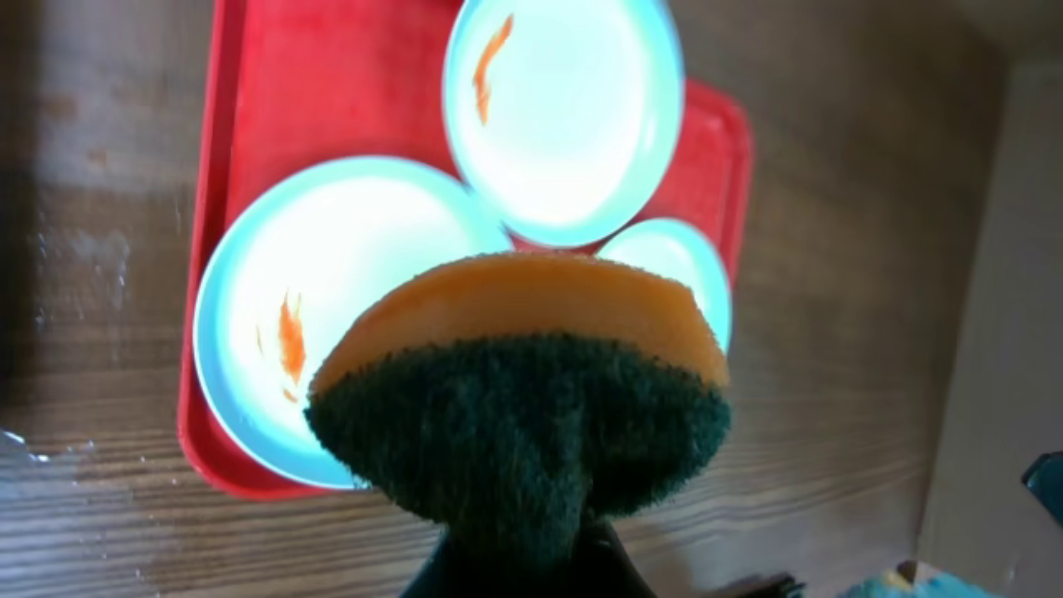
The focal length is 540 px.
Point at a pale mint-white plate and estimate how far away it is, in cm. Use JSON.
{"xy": [359, 223], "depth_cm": 30.1}
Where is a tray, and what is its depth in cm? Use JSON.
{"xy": [326, 65], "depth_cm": 28.5}
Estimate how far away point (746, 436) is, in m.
0.55
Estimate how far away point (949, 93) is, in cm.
70.1
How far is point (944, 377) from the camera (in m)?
0.83
